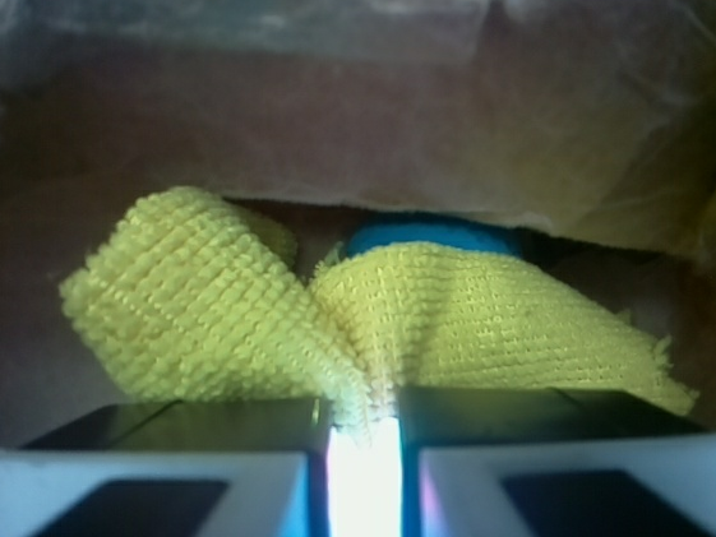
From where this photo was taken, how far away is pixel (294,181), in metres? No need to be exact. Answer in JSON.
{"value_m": 0.07}
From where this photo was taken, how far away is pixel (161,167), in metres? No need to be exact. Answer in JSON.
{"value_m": 0.07}
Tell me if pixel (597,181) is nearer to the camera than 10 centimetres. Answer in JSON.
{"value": true}
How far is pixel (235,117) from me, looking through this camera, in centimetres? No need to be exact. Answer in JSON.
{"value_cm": 6}
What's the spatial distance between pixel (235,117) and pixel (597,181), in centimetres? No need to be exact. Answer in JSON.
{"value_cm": 5}
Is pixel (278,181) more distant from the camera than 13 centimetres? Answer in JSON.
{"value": false}
